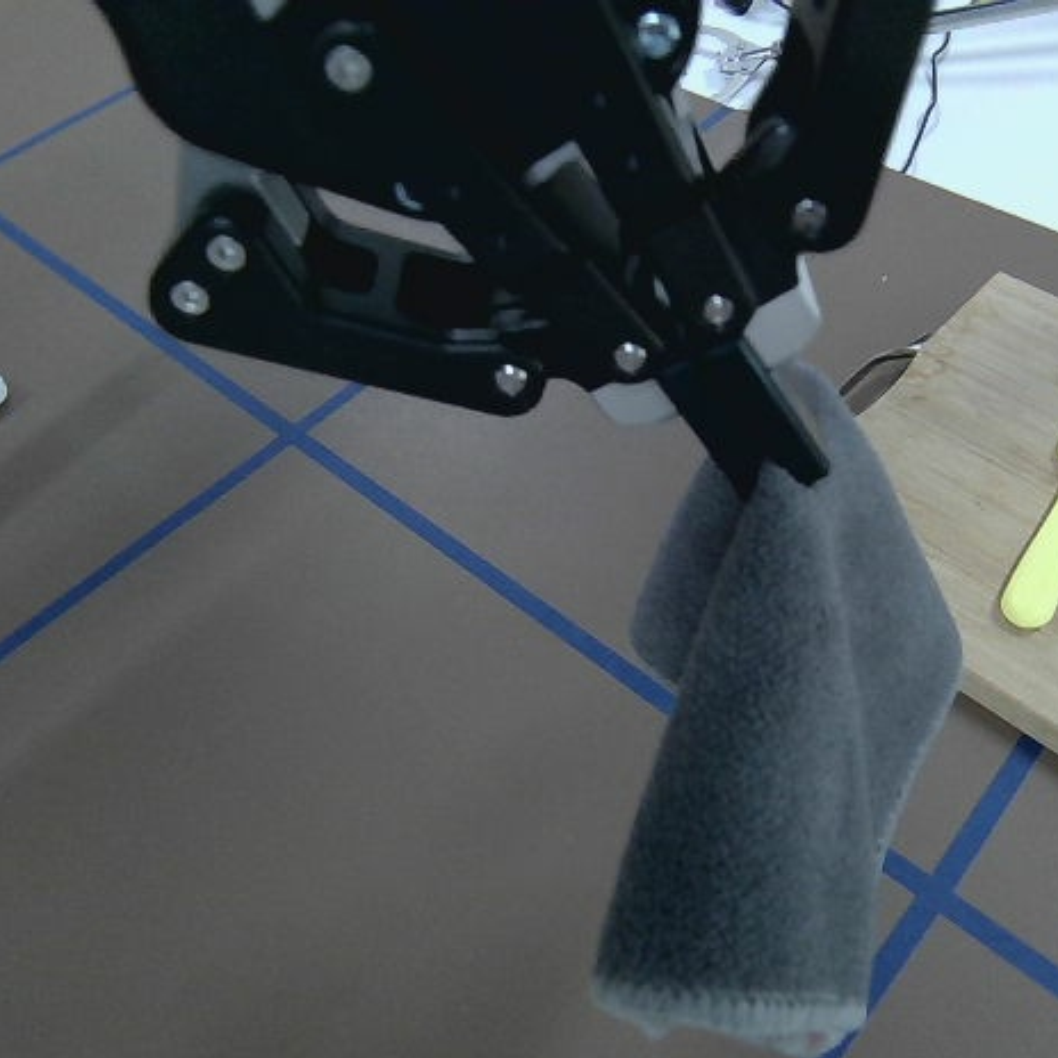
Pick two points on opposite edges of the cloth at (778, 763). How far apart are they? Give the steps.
True span ≈ 12.3 cm
Opposite edges: (738, 1035), (834, 392)
Apparent span = sqrt((834 - 738)^2 + (1035 - 392)^2) = 650 px
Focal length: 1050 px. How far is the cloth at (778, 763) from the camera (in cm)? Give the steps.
Depth = focal length * true span / apparent span = 1050 * 12.3 / 650 = 19.9 cm
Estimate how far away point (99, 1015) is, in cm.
40.5
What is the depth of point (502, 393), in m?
0.172
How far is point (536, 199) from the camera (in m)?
0.147
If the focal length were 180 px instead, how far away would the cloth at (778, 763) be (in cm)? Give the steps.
Depth = focal length * true span / apparent span = 180 * 12.3 / 650 = 3.4 cm
